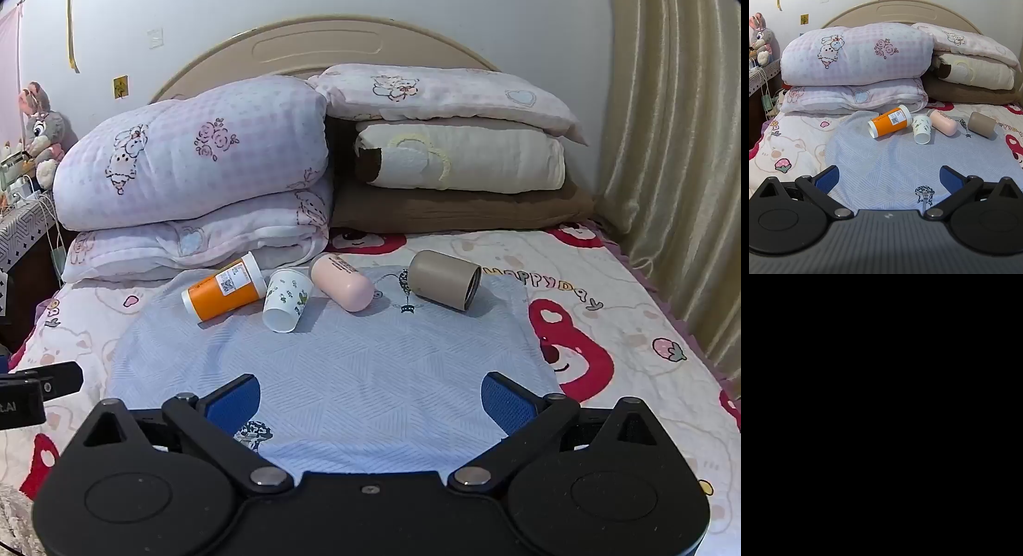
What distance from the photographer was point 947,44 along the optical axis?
58.2 cm

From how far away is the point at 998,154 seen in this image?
457 mm

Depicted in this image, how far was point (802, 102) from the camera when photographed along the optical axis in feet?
1.876

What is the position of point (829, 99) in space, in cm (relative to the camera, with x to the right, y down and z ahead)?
(-22.7, -14.8, 58.8)

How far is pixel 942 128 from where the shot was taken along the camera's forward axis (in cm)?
53.0

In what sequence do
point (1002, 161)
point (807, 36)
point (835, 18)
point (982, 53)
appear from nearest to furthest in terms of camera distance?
point (1002, 161), point (807, 36), point (982, 53), point (835, 18)

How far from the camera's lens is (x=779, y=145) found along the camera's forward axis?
1.626ft

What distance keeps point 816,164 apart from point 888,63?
0.425 metres

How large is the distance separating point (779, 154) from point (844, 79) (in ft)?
1.216

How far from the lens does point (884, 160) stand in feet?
1.472

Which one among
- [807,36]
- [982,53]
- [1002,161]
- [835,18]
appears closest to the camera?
[1002,161]

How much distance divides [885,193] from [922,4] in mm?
1102

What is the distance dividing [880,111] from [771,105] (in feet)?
3.289

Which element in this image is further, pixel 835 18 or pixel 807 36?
pixel 835 18

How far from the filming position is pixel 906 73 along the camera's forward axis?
0.573 m

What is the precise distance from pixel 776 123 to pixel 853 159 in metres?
0.429

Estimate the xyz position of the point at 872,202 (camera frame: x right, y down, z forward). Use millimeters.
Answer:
(-33, 155, 353)

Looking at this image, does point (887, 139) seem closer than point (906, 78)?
Yes

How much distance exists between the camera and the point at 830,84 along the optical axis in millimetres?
578

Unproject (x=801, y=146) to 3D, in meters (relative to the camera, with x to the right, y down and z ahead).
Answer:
(-0.302, 0.036, 0.503)

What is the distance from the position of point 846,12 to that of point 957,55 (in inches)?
30.55

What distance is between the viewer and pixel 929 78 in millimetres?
725

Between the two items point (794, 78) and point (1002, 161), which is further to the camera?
point (794, 78)
